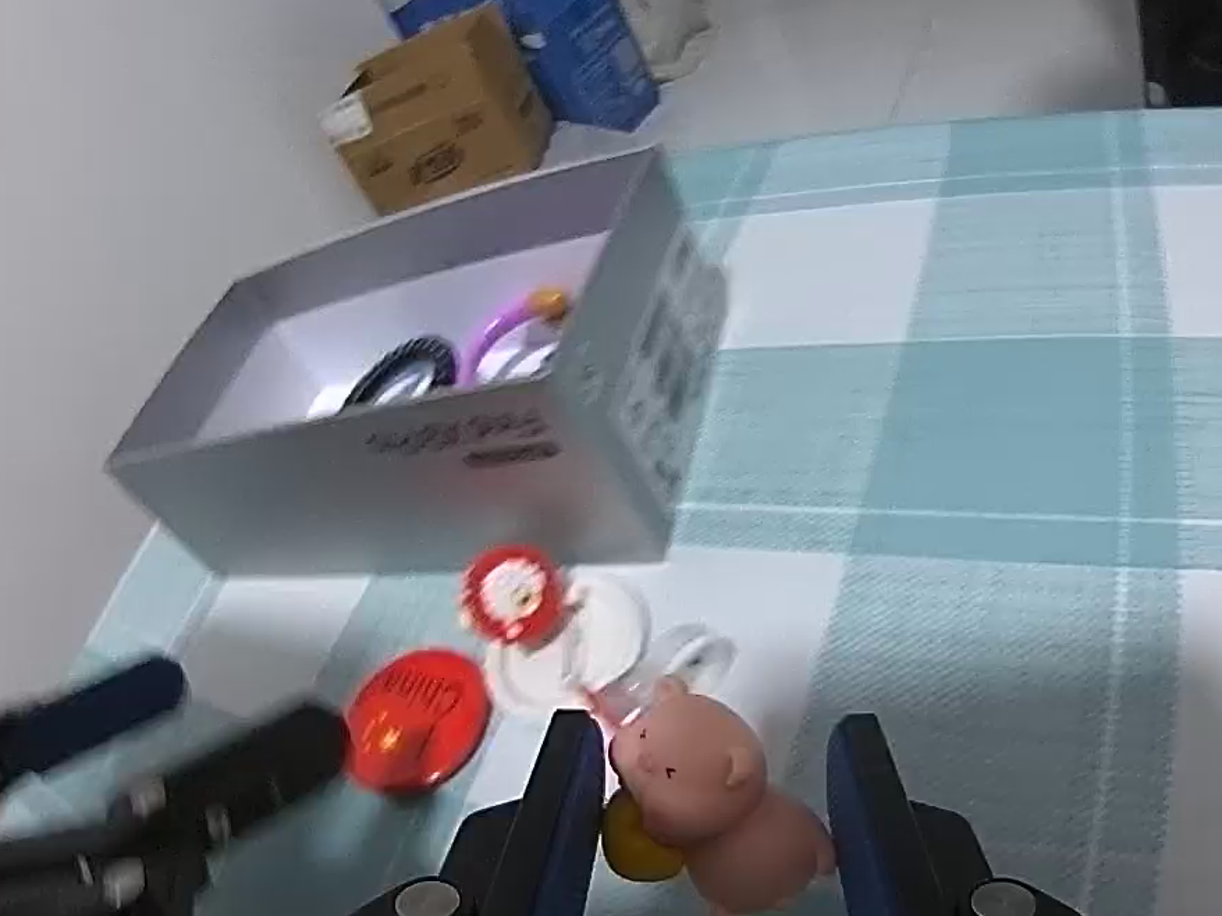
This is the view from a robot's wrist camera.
<question>In the real world, how wide is the pink pig toy? (in cm) Use a full sentence.</question>
<answer>Width-wise, the pink pig toy comes in at 1.8 centimeters.</answer>
<question>Work out which of the red badge at pixel (421, 713) and the pink pig toy is closer to the camera. Use a full sentence.</question>
<answer>Depth-wise, of the red badge at pixel (421, 713) and the pink pig toy, the nearer is the pink pig toy.</answer>
